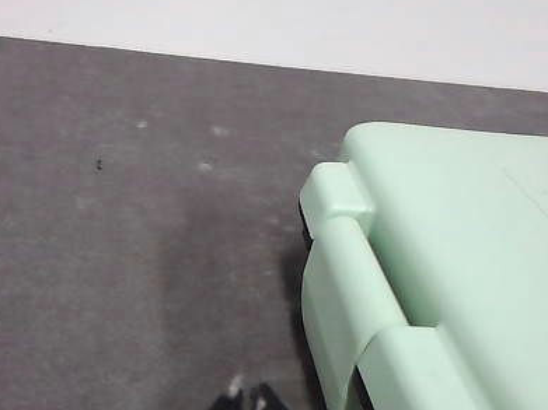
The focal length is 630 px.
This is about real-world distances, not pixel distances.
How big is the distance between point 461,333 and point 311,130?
374 millimetres

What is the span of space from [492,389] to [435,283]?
52 mm

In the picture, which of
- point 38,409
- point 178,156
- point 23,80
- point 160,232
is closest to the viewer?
point 38,409

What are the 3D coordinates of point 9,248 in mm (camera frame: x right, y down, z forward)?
(-144, 24, 341)

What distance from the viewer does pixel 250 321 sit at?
32.3 centimetres

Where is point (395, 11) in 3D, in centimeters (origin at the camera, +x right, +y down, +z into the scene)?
(13.0, -20.6, 70.7)

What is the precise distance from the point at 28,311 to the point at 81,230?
3.06 inches

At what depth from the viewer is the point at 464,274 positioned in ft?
0.758

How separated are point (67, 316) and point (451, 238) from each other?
0.182 m

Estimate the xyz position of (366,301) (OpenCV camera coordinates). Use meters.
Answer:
(0.034, 0.036, 0.233)

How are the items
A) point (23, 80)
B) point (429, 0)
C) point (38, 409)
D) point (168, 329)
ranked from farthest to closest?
point (429, 0)
point (23, 80)
point (168, 329)
point (38, 409)

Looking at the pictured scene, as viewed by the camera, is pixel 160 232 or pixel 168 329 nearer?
pixel 168 329

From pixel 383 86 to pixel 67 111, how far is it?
1.151 feet

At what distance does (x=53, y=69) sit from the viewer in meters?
0.598

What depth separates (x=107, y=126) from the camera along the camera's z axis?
1.651 ft

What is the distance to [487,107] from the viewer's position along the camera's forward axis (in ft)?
2.303

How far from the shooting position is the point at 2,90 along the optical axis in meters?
0.532

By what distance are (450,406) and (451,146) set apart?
183mm

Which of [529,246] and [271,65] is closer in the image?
[529,246]

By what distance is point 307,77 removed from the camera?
0.697m

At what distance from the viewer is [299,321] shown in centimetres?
33.0

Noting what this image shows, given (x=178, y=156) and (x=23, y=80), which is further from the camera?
(x=23, y=80)

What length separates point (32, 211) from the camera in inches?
14.81
